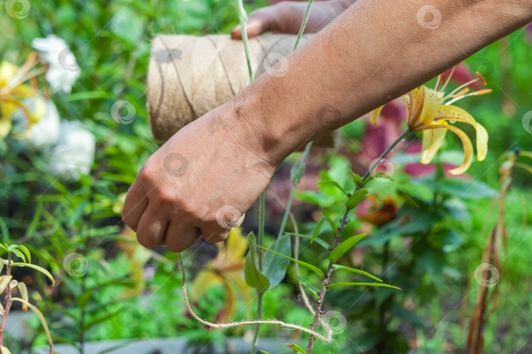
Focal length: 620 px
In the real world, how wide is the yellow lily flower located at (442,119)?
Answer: 10.7 centimetres.
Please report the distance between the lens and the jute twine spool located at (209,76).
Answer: 70.6 centimetres.
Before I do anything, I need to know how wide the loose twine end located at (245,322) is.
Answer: 0.4 centimetres.
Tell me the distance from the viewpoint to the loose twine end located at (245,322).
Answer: 52.7 centimetres.
